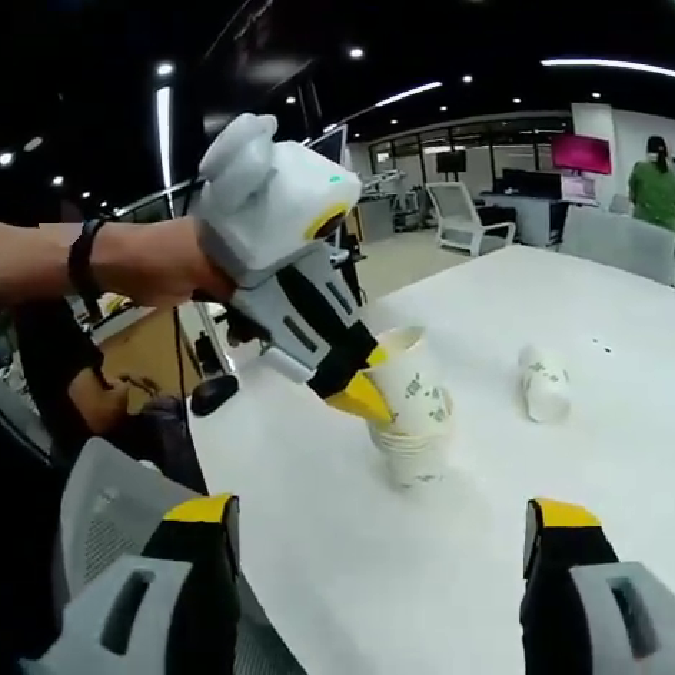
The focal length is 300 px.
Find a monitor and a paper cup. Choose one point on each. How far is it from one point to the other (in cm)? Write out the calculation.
Monitor: at (587, 153), depth ≈ 168.1 cm
Paper cup: at (409, 385), depth ≈ 20.7 cm
Gap in the image plane ≈ 247.5 cm
Depth gap = 168.1 − 20.7 = 147.4 cm
Total distance = √(gap in the image plane² + depth gap²) = √(247.5² + 147.4²) = 288.1 cm
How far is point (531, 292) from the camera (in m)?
0.648
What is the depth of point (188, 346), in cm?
168.5
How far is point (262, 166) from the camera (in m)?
0.103
